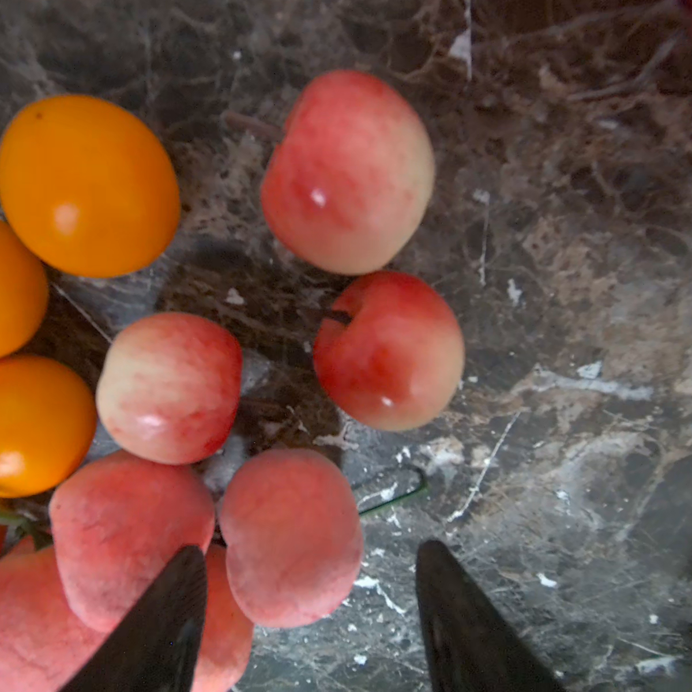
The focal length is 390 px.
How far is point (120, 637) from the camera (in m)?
0.066
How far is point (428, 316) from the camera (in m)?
0.083
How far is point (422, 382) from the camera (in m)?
0.083
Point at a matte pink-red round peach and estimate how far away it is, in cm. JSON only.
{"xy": [292, 531], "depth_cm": 9.0}
